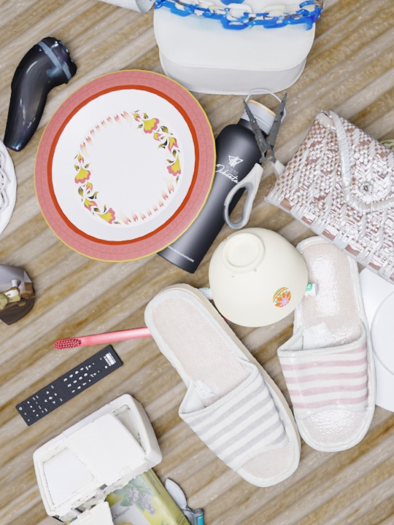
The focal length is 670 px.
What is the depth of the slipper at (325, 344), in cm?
80.1
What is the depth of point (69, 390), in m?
0.820
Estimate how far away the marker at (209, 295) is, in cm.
80.0
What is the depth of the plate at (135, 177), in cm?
78.7
